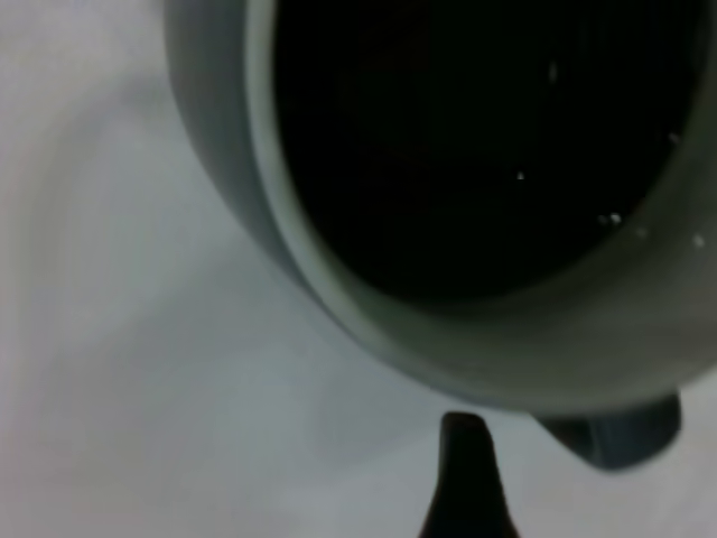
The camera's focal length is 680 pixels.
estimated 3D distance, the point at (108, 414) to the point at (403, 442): 83 millimetres.
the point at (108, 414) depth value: 174 millimetres.
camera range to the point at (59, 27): 142 millimetres.
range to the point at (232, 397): 182 millimetres.
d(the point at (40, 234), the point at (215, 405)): 61 millimetres.
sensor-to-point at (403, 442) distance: 202 millimetres.
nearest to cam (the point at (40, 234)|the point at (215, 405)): The point at (40, 234).
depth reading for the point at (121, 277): 163 millimetres.
